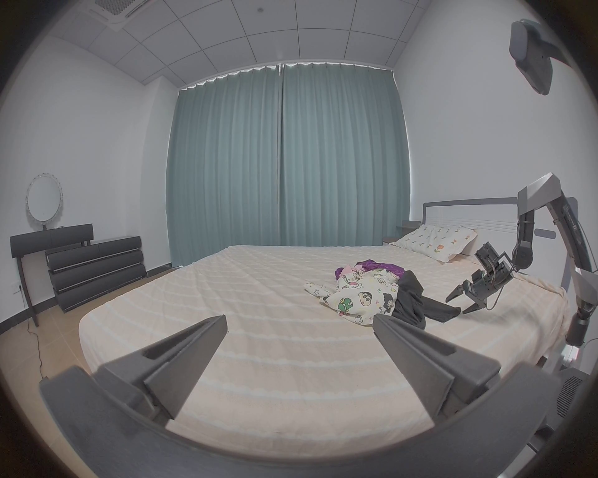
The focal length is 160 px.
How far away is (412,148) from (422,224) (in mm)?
950

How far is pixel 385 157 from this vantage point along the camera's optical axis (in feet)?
5.588

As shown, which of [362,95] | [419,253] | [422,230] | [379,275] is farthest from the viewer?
[362,95]

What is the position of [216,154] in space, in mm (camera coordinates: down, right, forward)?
(-1082, -1055, 1797)

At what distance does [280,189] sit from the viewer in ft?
5.948

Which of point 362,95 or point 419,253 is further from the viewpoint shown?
point 362,95

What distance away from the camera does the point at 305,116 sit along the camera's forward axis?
1.673 meters

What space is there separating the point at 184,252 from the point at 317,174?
206.7cm

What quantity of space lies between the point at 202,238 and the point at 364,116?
2.611 meters

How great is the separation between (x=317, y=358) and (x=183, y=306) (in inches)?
17.81

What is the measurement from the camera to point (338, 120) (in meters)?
1.660

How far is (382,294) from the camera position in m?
0.428

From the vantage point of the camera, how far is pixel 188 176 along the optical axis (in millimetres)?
1860

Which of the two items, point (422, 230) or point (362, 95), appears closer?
point (422, 230)

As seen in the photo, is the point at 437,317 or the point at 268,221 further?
the point at 268,221

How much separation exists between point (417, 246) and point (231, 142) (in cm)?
231.0

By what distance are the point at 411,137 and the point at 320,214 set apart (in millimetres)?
1517

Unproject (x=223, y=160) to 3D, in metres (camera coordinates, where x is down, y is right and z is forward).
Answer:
(-0.986, -0.948, 1.804)

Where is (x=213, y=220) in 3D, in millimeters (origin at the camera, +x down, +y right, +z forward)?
(-233, -1085, 1916)

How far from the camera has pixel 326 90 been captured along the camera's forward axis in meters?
1.603

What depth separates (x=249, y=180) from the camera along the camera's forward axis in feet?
5.959

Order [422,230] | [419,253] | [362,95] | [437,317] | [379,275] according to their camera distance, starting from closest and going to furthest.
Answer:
[437,317] → [379,275] → [419,253] → [422,230] → [362,95]

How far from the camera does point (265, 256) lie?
1.138 meters
